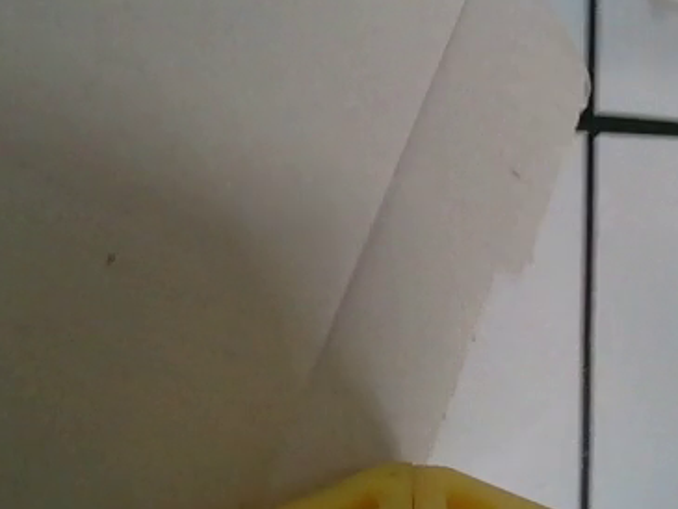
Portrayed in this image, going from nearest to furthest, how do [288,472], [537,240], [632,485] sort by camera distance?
[288,472] < [537,240] < [632,485]

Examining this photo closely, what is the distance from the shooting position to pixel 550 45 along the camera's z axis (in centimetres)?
12.0

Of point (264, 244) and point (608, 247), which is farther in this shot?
point (608, 247)

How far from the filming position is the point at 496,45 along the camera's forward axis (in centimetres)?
11.1

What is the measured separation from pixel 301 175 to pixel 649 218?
0.285ft

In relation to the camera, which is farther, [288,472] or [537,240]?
[537,240]

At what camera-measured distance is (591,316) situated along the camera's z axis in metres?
0.13

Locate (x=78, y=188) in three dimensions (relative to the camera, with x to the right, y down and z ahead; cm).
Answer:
(-2.5, -0.6, 7.4)

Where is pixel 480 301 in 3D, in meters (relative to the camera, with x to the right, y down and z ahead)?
(0.022, 0.007, 0.113)

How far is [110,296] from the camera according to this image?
77mm

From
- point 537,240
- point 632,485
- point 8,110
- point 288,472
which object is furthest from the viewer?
point 632,485

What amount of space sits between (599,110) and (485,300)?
45 mm

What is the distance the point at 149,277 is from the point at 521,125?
0.07 metres

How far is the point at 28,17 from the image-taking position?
0.07 m

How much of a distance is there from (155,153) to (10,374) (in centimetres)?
2.6

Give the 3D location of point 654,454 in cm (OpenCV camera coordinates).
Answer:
(6.8, 4.3, 15.4)

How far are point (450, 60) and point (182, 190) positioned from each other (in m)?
0.05

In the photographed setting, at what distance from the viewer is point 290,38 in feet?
0.29

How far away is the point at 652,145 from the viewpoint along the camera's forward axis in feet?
0.47

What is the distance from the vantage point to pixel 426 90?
102 millimetres

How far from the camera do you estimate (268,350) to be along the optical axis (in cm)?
8.9

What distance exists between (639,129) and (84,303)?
111 mm

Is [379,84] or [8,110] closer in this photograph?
[8,110]
